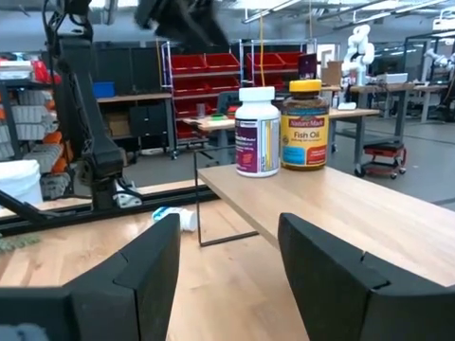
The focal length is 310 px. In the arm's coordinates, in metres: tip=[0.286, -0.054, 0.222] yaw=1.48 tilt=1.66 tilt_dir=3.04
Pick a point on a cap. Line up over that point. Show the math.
Cap: pixel (258, 94)
Spot straight below the gripper: below the image
Offset right in the image ≈ 0.078 m
Offset up in the image ≈ 0.363 m
Image right, in the arm's axes = (cos(yaw), sin(yaw)) = (cos(1.48), sin(1.48)) = (0.091, 0.996)
Image up, in the arm's axes = (-sin(yaw), cos(yaw)) = (-0.996, 0.091)
Move = offset right × image right + offset up × image up = 0.078 × (0.091, 0.996) + 0.363 × (-0.996, 0.091) = (-0.354, 0.111) m
Goal = tip + move = (0.286, -0.054) + (-0.354, 0.111) = (-0.068, 0.057) m
Length of the move = √((-0.354)² + 0.111²) = 0.371 m
Lined up before moving (within 0.02 m)? 0.371 ≥ 0.02, so no
